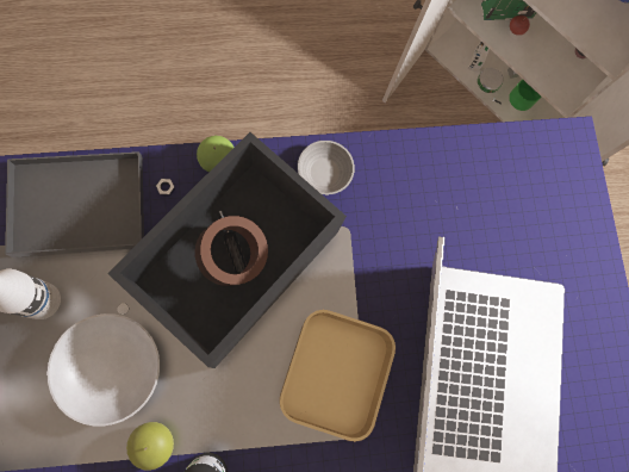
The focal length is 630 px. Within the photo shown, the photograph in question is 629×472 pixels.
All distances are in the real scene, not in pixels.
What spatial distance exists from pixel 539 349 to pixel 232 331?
1.685ft

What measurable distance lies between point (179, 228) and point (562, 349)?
2.198ft

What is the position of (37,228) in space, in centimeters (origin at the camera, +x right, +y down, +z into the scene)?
(-45.3, -1.3, 103.4)

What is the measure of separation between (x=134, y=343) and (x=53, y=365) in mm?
120

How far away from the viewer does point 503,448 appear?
1009 mm

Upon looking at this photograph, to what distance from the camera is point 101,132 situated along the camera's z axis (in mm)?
2051

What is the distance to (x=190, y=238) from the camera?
104.9 centimetres

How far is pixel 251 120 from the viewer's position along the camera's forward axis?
2.10m

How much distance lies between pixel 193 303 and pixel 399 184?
407 mm

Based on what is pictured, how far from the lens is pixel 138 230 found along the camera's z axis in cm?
104.5

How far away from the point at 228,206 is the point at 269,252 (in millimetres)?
105

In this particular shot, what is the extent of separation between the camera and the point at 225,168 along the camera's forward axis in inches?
37.99

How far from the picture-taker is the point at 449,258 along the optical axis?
1.08 m

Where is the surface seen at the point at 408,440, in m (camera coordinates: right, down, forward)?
(0.150, 0.327, 1.013)

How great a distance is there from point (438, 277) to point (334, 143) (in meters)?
0.34

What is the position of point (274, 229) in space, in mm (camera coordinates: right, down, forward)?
(-67, -11, 1063)

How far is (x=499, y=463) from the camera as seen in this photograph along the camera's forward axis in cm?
100.4

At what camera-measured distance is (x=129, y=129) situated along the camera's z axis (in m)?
2.06
